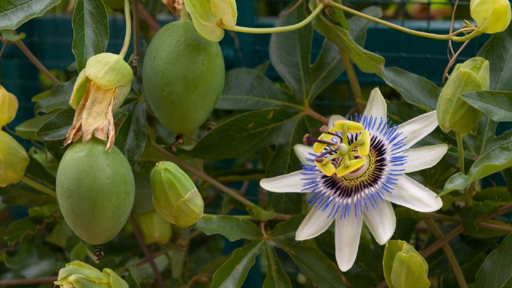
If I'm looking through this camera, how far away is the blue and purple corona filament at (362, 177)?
roughly 19.3 in
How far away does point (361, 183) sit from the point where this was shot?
roughly 19.2 in
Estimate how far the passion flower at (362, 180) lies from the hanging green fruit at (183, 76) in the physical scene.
roughly 3.9 in
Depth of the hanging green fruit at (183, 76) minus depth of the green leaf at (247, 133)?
roughly -3.9 in
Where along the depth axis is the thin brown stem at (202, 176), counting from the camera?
roughly 21.1 in
